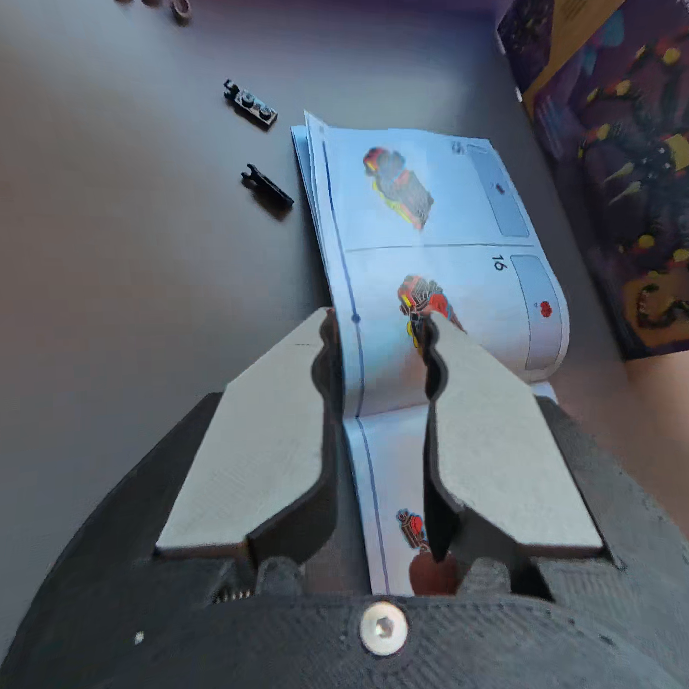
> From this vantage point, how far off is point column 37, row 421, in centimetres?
Estimated at 13.8 cm.
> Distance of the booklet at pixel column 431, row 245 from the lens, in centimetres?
That's 16.3 cm.
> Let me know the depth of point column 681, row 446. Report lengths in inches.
Roughly 7.7 in.
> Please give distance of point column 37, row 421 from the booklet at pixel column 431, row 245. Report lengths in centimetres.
They're about 14.9 cm apart.
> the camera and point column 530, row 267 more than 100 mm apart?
yes
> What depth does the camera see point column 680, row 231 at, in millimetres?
157 mm, roughly.
